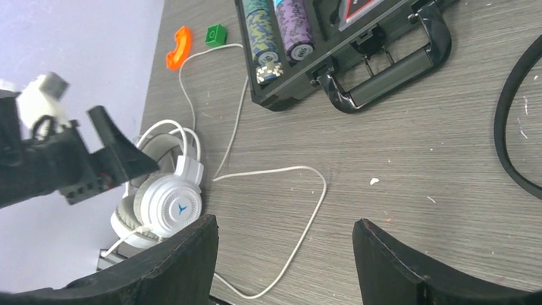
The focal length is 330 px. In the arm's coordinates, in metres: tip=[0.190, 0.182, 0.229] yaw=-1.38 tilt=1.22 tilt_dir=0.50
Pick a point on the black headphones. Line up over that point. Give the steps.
Black headphones: pixel (539, 45)
Where the gripper would land: (434, 246)
Error right in the image ~ 0.108 m
Error up in the image ~ 0.163 m
Image right, in the arm's axes = (cos(yaw), sin(yaw)) = (cos(-1.38), sin(-1.38)) = (0.190, -0.982)
Image up, in the arm's axes = (-sin(yaw), cos(yaw)) = (0.982, 0.190)
Move = error right * image right + error up * image up = 0.108 * (0.190, -0.982) + 0.163 * (0.982, 0.190) = (0.181, -0.075) m
Target = tip + move = (0.190, 0.182) + (0.181, -0.075) = (0.371, 0.107) m
Length of the move = sqrt(0.181**2 + (-0.075)**2) = 0.196 m
Lined up to begin with (within 0.02 m)? 0.196 >= 0.02, so no
